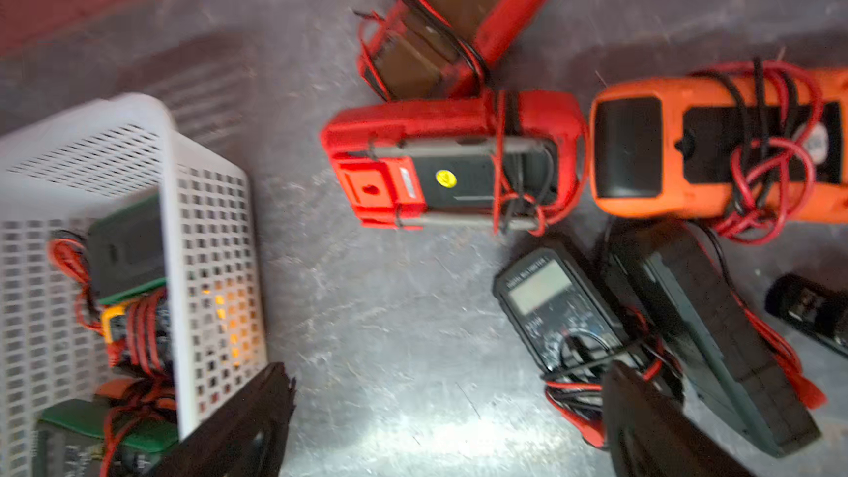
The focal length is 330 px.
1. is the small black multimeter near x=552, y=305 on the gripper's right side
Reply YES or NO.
YES.
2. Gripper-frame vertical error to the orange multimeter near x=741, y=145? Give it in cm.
In the tool frame, the vertical correction needed to align with the orange multimeter near x=741, y=145 is 3.0 centimetres up.
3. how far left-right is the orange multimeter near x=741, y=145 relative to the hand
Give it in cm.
That's 16.2 centimetres to the right.
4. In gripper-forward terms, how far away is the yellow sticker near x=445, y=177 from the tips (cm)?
About 13.8 centimetres.
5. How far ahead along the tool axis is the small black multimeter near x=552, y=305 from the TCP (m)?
About 0.101 metres along the axis.
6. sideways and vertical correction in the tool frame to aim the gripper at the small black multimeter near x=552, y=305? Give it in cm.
Move 7.1 centimetres to the right and 6.9 centimetres down.
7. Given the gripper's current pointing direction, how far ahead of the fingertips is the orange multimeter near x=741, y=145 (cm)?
Something like 11.0 centimetres.
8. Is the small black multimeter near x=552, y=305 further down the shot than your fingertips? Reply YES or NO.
NO.
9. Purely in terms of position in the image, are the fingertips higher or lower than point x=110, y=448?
In the image, the fingertips appear higher than point x=110, y=448.
